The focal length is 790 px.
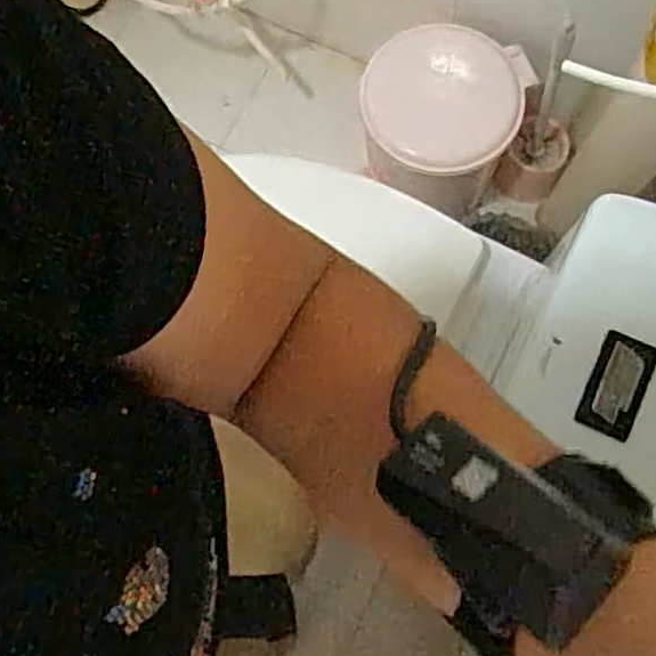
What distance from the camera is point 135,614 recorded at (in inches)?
9.57

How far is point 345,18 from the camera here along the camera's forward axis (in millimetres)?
1435

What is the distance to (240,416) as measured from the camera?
0.33m

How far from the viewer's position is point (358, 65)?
5.098 feet

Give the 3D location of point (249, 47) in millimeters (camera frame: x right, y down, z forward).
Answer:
(-144, -525, 1425)

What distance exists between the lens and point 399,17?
1.34 metres

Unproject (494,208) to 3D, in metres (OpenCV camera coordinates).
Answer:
(0.316, -0.231, 1.465)

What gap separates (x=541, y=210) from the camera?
1447mm

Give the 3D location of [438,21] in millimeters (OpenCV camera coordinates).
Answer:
(190, -526, 1296)

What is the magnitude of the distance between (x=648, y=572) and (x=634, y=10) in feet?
3.50

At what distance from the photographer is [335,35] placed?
1.52m

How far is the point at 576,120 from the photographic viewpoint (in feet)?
4.46

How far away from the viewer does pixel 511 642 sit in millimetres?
250
